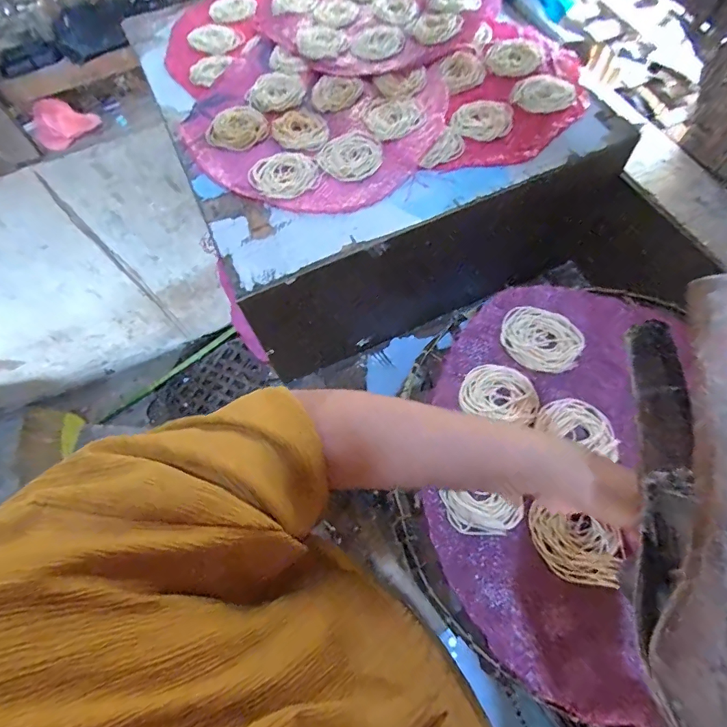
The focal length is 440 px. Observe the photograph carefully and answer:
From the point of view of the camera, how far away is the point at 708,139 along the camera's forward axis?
2.198 feet

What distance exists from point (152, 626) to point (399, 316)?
526 mm

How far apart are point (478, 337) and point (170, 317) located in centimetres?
124.1

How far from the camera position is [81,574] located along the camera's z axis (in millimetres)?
178

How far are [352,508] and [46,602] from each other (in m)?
0.453

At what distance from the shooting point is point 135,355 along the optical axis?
1.507m

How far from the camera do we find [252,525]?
233mm

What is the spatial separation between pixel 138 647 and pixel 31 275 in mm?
1225

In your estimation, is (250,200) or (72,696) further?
(250,200)

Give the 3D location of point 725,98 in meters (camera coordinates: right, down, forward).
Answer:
(0.514, -0.377, 0.624)

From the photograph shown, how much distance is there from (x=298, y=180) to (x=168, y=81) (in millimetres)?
296

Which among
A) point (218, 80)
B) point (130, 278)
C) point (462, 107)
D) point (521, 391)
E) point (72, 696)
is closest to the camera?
point (72, 696)

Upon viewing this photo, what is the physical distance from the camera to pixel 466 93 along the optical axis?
581mm

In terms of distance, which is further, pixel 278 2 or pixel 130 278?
pixel 130 278

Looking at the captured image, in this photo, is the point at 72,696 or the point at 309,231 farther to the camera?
the point at 309,231

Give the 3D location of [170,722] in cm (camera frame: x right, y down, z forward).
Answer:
(-7.5, 13.9, 17.1)

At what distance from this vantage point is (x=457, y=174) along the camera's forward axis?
52.3 centimetres

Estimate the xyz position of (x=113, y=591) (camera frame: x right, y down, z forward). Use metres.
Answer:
(-0.105, 0.095, 0.184)

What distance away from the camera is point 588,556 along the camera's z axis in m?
0.363

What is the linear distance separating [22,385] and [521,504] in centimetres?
158.3

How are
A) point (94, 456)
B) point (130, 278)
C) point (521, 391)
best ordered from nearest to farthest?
point (94, 456) → point (521, 391) → point (130, 278)

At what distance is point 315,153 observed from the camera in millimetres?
552

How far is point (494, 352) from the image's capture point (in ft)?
1.492
